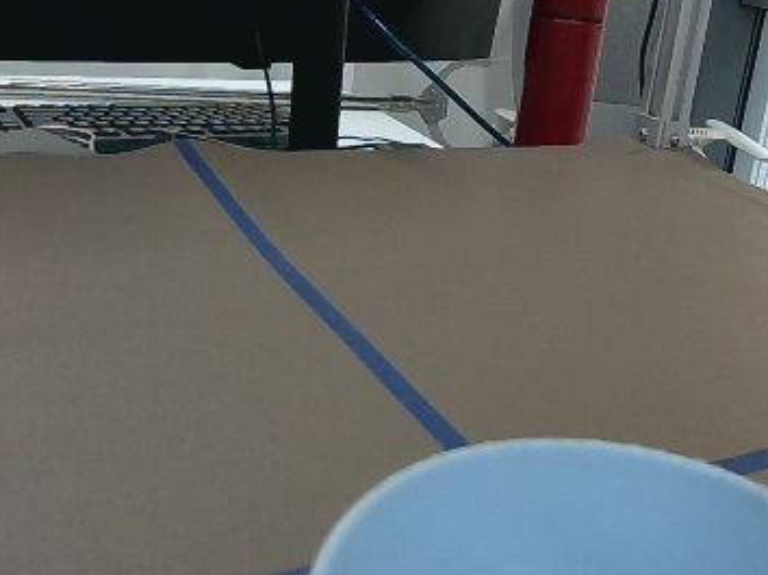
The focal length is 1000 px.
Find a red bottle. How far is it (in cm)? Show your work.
Position in the image: (567, 9)
Endpoints: (526, 59), (597, 69)
Span in pixels = √((597 - 526)² + (69 - 59)²) = 72 px
Real span ≈ 6.0 cm
Depth = focal length · real span / span in pixels = 1000 · 6.0 / 72 = 83.3 cm
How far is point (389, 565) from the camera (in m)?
0.181
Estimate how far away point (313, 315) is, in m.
0.425
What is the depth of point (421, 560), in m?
0.186
